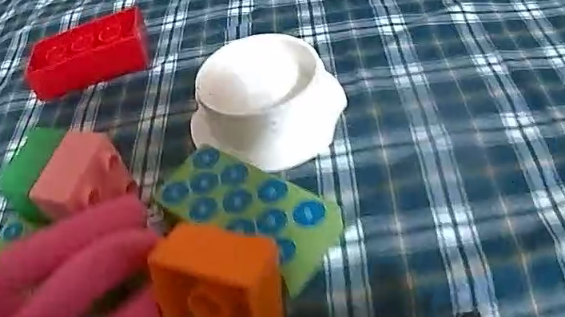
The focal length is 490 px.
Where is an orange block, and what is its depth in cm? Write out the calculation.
Location: (214, 282)
Opposite edges: (151, 275), (282, 305)
Size in the image = sqrt((282 - 151)**2 + (305 - 275)**2) = 134 px
Physical size ~ 3.7 cm
Depth = focal length * physical size / size in the image = 490 * 3.7 / 134 = 13.5 cm
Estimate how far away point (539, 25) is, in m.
0.214
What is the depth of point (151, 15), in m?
0.271
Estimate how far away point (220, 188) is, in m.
0.166
